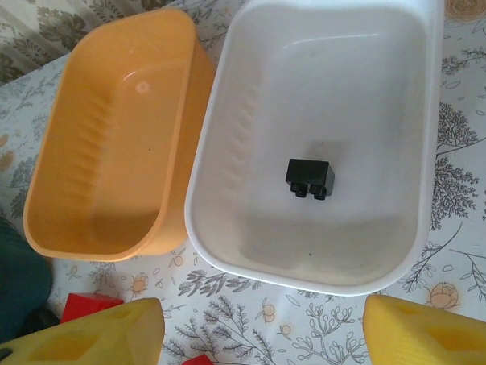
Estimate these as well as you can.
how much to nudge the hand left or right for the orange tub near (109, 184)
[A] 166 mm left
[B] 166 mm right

[A] 166 mm left

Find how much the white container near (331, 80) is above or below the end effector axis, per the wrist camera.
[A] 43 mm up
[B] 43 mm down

[A] 43 mm up

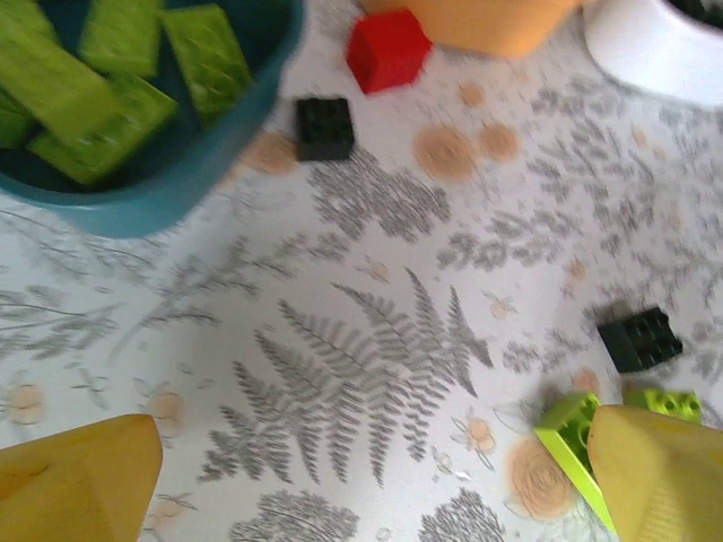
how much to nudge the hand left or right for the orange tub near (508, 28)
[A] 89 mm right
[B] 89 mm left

[A] 89 mm right

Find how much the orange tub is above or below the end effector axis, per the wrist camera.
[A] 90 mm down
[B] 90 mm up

[B] 90 mm up

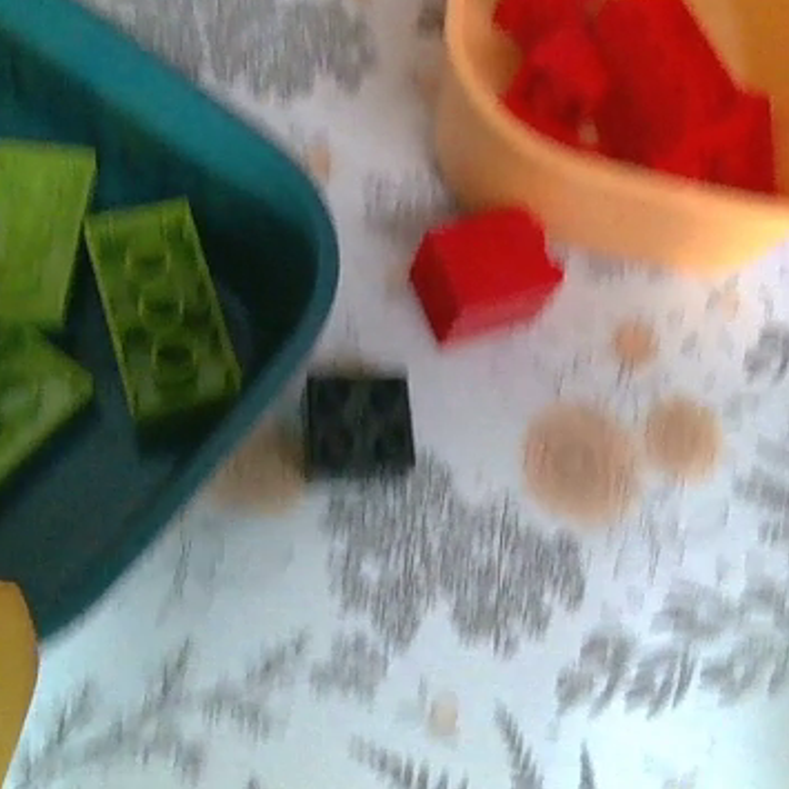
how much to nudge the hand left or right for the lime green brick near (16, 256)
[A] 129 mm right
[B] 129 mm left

[B] 129 mm left

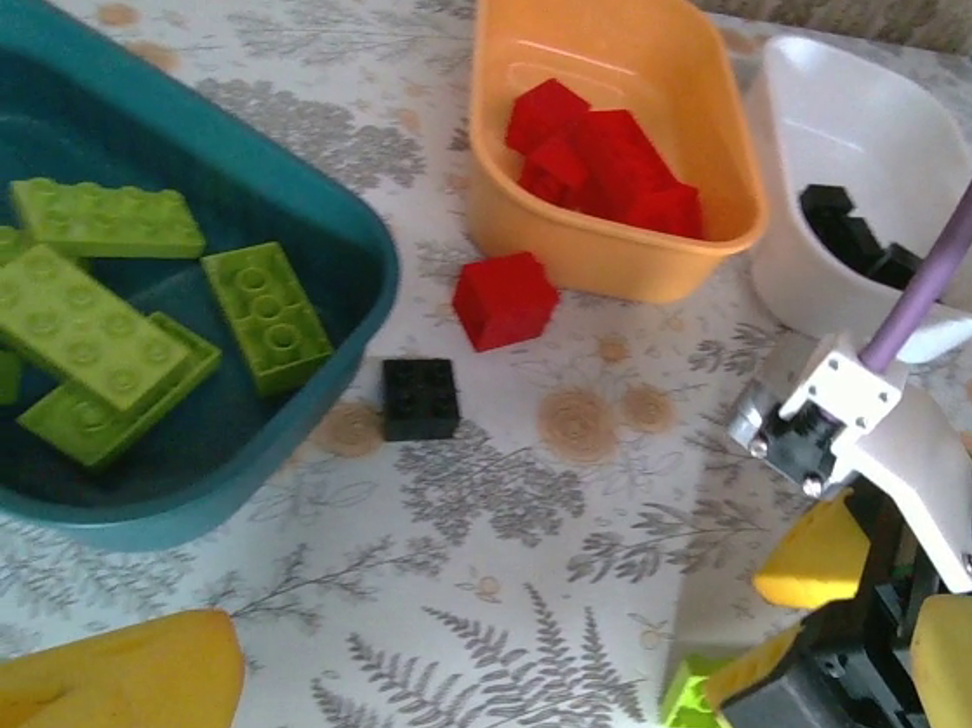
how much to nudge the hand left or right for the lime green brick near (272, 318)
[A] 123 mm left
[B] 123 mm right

[A] 123 mm left

